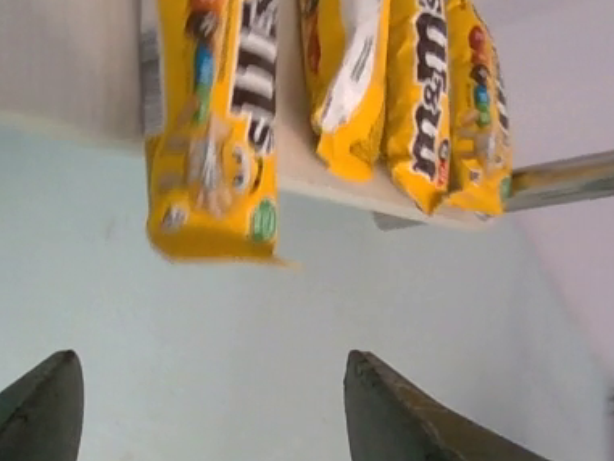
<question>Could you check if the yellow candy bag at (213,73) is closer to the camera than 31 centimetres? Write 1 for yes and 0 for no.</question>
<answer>1</answer>
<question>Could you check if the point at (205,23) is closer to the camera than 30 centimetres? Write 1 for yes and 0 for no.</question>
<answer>1</answer>
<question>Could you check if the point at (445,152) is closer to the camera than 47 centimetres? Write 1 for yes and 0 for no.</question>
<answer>1</answer>
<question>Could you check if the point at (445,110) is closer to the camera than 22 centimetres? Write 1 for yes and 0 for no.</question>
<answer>0</answer>
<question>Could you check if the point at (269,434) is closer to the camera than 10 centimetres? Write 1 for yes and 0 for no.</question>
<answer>0</answer>
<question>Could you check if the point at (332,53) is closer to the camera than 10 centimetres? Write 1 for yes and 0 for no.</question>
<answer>0</answer>
